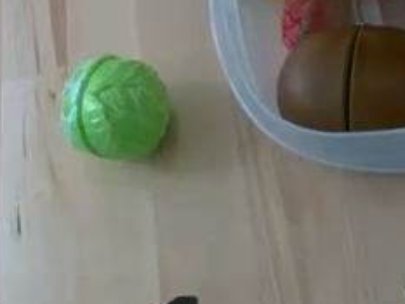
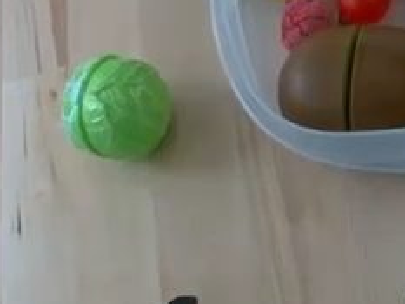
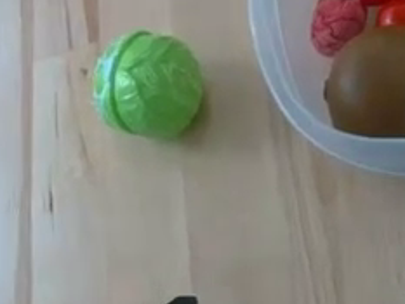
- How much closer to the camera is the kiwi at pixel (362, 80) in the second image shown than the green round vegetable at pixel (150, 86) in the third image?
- 38 mm
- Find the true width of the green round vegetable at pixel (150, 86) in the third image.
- 49 mm
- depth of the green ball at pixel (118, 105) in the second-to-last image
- 247 mm
